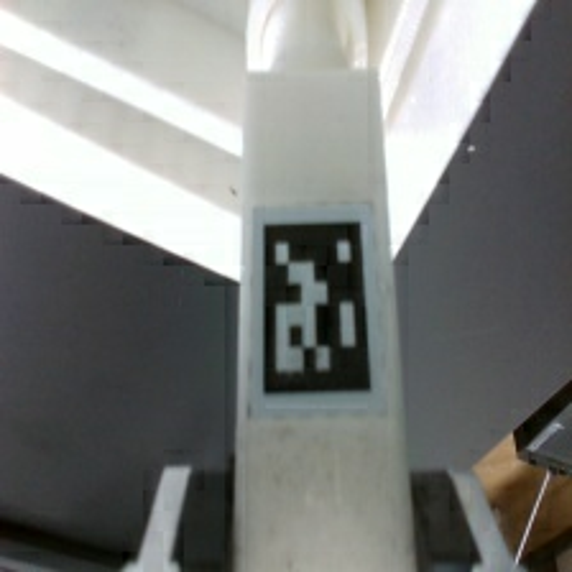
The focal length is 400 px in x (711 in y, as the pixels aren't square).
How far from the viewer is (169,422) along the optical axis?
0.277 m

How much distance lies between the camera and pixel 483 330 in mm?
217

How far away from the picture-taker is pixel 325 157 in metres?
0.086

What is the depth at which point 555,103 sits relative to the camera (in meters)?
0.149

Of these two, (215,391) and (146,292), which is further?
(215,391)

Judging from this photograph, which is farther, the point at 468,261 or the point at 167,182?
the point at 468,261

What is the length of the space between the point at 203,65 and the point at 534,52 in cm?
11.4

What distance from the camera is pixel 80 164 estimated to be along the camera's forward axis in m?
0.129

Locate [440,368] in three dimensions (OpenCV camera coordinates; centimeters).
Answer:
(8.8, 2.9, 23.5)

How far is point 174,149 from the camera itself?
0.437ft

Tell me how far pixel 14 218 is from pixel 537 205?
234 mm

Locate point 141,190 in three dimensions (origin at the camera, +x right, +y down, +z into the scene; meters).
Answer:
(-0.049, -0.017, 0.134)

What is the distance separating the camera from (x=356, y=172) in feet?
0.280

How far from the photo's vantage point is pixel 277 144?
0.284 feet

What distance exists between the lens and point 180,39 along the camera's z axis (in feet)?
0.430

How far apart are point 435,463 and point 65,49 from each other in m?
0.271

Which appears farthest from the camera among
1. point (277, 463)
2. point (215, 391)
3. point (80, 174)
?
point (215, 391)

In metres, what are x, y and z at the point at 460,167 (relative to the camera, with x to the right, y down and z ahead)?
(0.069, -0.026, 0.164)

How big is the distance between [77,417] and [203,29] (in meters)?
0.210

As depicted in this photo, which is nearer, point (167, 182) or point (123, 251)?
point (167, 182)

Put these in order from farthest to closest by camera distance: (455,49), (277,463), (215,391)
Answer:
(215,391) > (455,49) > (277,463)

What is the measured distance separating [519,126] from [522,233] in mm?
38
